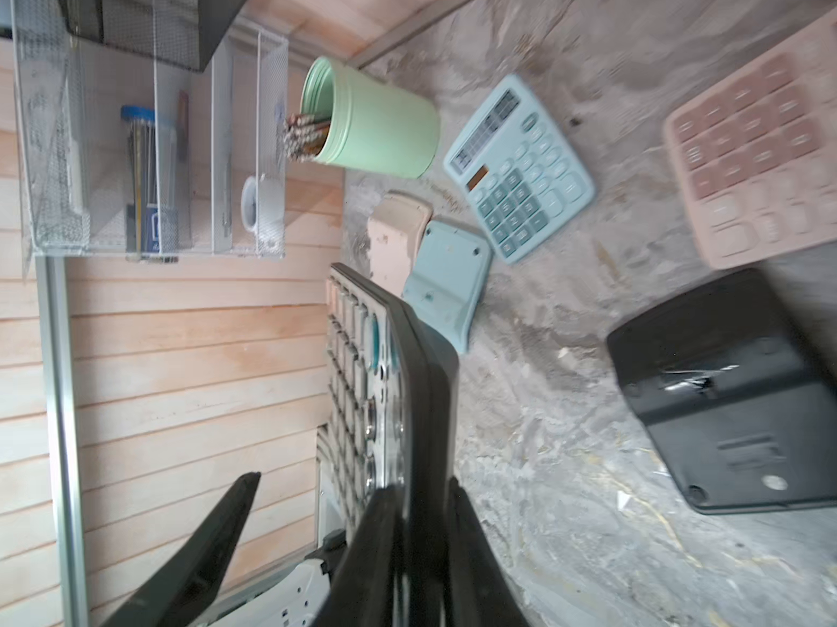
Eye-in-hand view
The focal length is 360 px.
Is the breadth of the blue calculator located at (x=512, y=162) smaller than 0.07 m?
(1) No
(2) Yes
1
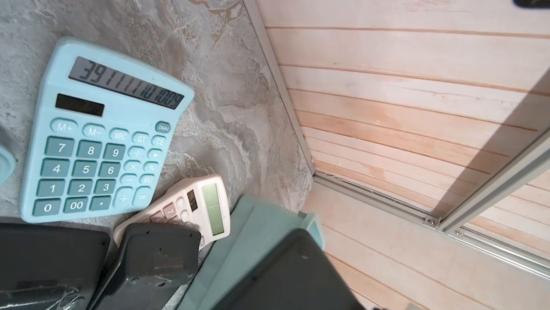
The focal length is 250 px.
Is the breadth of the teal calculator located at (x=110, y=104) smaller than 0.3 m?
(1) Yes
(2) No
1
